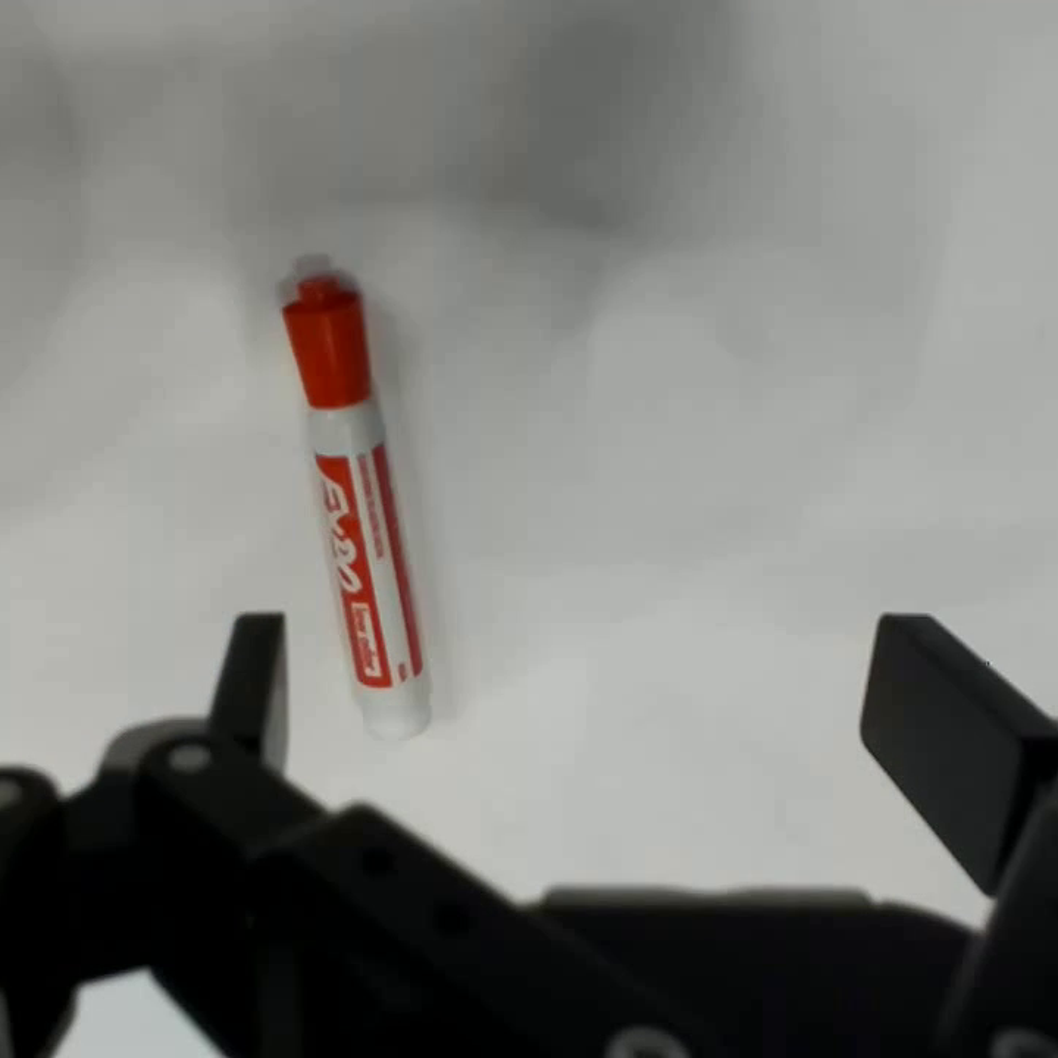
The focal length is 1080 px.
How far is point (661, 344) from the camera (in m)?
0.257
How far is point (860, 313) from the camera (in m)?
0.254
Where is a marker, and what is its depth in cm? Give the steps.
Position in the image: (363, 545)
Endpoints: (315, 266), (397, 736)
Span in the image = √((397 - 315)² + (736 - 266)²) = 477 px
Real span ≈ 12.5 cm
Depth = focal length · real span / span in the image = 1080 · 12.5 / 477 = 28.3 cm
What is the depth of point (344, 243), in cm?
24.8
